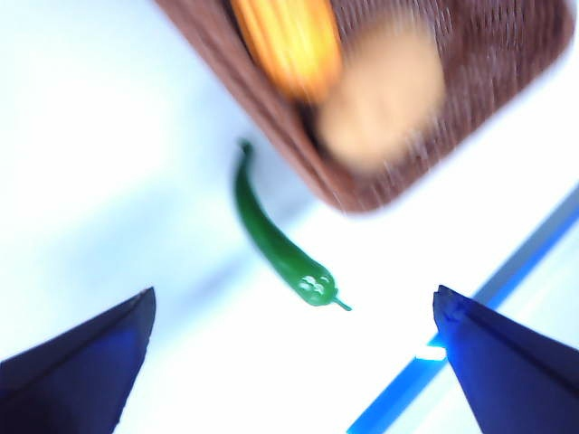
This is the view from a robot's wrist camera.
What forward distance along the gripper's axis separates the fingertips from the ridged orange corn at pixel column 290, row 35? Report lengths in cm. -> 15.0 cm in the pointing direction.
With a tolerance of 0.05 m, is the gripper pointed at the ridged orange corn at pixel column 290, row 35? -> no
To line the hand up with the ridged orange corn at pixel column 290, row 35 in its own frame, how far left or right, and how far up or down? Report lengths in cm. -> The gripper should go 0.3 cm left and 8.7 cm up.
